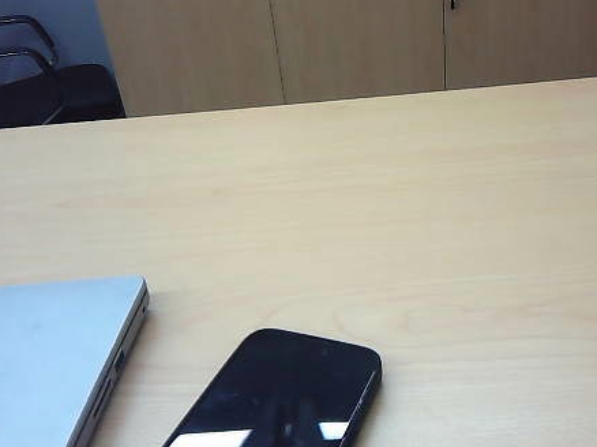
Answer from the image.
> Depth estimate for the surface at x=405, y=67, please. I need it in inches. Reply in plain English.
The surface at x=405, y=67 is at a depth of 74 inches.
> What's the camera's distance to the surface at x=335, y=106 (inches)? Reply in plain English.
The distance from the camera to the surface at x=335, y=106 is 28 inches.
> Range to the surface at x=570, y=393 (inches)? Reply in plain English.
The scene depth at the surface at x=570, y=393 is 12 inches.
> What's the range from the camera to the surface at x=93, y=14 (inches)? Reply in plain English.
The depth of the surface at x=93, y=14 is 93 inches.
